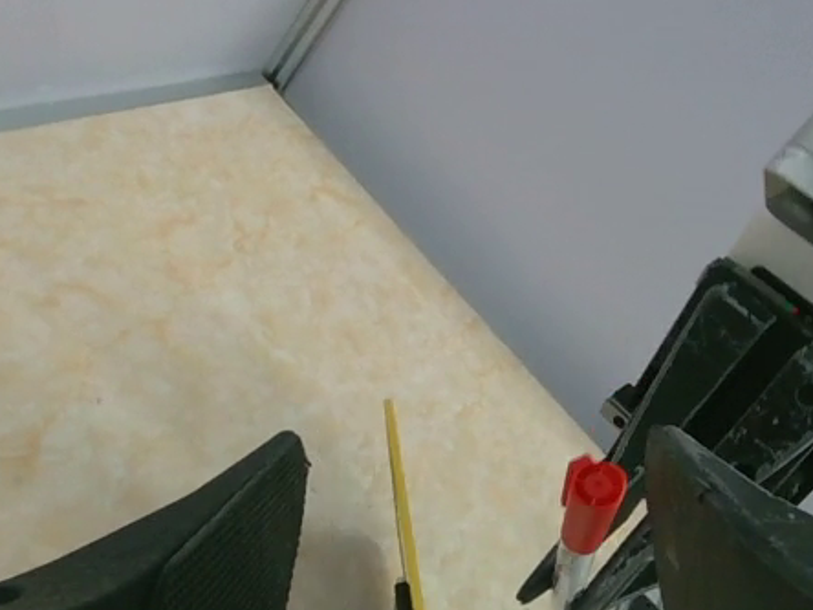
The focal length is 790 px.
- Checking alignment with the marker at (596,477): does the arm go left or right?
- Right
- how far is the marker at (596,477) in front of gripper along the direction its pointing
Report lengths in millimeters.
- 12 millimeters
